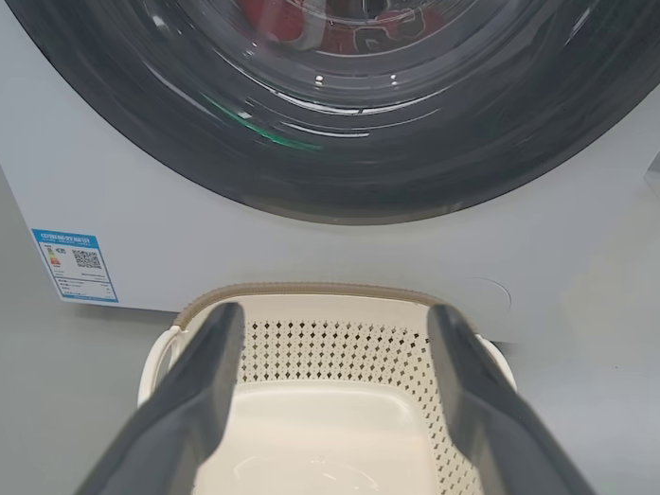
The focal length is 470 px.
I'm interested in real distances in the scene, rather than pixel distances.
Distance, the spot at (381, 429) to the spot at (556, 290)?
Answer: Approx. 9.5 inches.
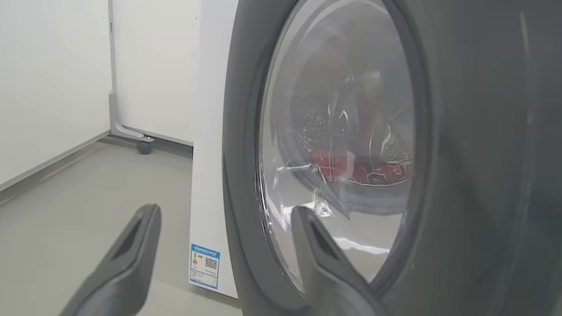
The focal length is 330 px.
Distance, the spot at (430, 62) to the spot at (50, 206)?
Answer: Approx. 39.8 inches.
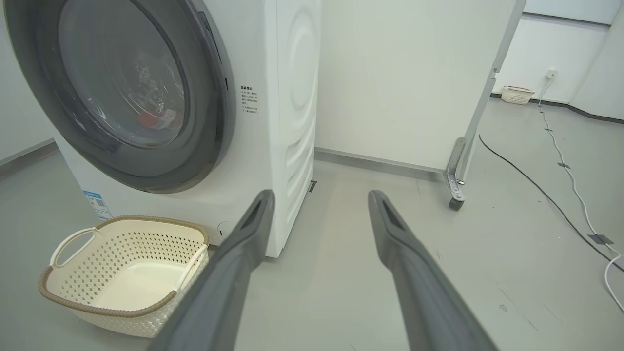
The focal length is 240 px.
Distance, the spot at (96, 23) to the spot at (295, 233)?
Answer: Approx. 26.6 inches.
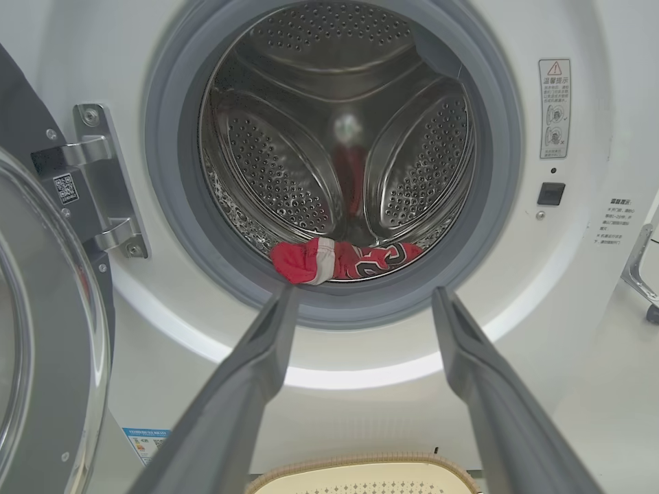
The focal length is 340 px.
Distance, the spot at (394, 221) to the spot at (572, 370)?
Answer: Approx. 14.6 inches.
